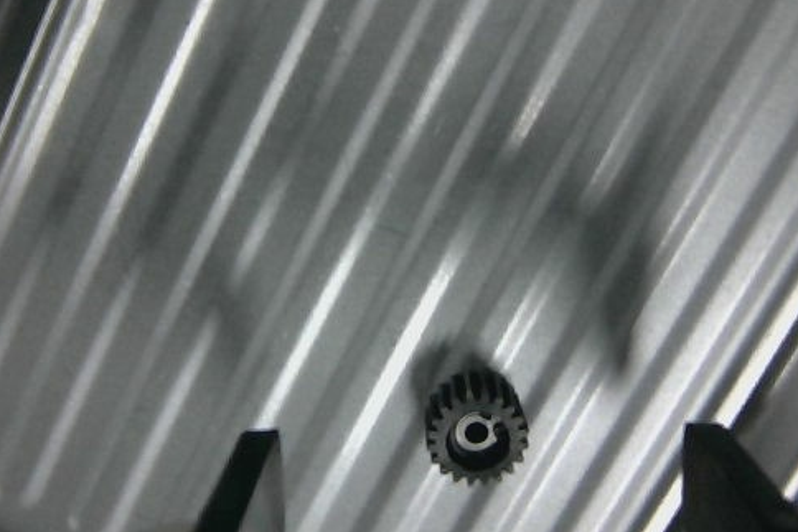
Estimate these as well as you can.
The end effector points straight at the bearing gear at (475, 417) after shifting 0.0 cm to the left and 0.7 cm up.
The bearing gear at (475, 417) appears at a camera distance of 16.2 cm.
